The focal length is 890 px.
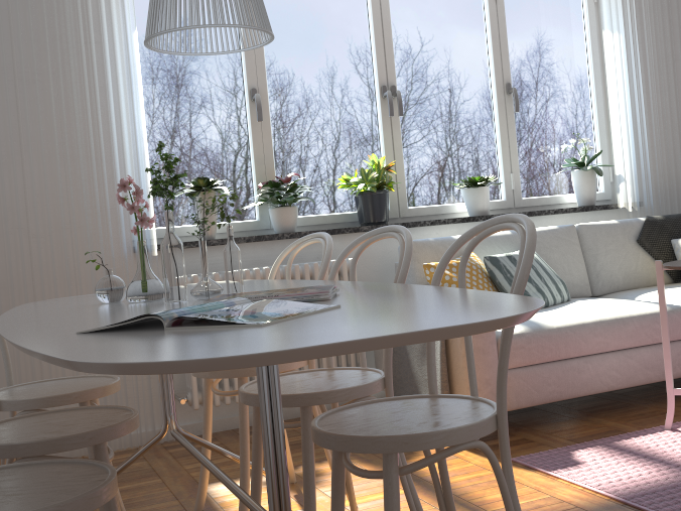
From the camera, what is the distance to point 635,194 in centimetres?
524

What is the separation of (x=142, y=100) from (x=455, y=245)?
2.51 meters

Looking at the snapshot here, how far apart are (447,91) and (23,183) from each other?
2.42 metres

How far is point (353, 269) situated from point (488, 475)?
1033 millimetres

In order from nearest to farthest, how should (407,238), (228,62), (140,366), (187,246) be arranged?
(140,366) → (407,238) → (187,246) → (228,62)

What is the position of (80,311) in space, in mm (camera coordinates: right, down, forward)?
(-654, 141, 2283)

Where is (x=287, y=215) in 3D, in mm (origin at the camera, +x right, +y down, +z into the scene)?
(-269, -207, 4573)

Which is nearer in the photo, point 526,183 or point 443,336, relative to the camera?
point 443,336

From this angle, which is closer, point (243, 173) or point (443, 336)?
point (443, 336)

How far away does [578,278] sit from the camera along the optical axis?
15.4 feet

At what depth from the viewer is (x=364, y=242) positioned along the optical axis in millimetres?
2696

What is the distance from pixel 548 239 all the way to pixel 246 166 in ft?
5.41

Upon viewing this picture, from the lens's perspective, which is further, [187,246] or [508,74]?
[508,74]

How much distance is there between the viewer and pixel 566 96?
548cm

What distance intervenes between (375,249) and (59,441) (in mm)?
2866

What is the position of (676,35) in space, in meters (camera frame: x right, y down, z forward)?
(2.07, -1.35, 5.39)

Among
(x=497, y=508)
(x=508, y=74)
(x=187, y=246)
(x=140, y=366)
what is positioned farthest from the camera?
(x=508, y=74)

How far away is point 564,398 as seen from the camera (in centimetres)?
381

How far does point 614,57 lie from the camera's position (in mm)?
5214

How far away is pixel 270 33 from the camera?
2003 millimetres

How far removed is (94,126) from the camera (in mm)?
4136

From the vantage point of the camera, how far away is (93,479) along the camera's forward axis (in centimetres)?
164

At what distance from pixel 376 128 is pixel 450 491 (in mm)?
3170
